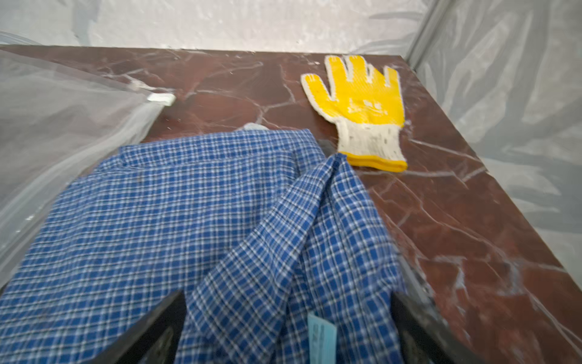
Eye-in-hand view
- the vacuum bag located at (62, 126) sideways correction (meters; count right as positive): -0.264
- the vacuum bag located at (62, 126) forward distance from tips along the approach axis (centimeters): 17.6
